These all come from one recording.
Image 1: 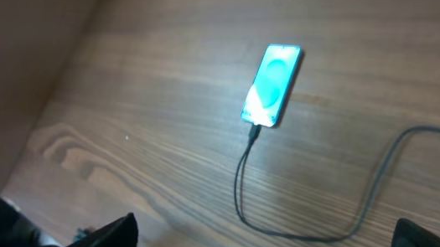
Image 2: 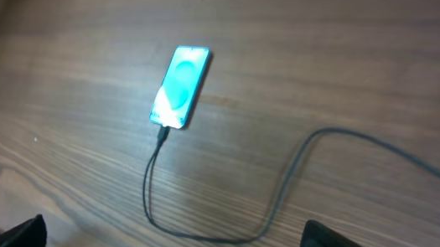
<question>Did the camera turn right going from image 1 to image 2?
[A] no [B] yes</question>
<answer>[B] yes</answer>
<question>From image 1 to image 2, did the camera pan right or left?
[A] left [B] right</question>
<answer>[B] right</answer>
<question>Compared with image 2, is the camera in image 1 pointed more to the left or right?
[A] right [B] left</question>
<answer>[B] left</answer>
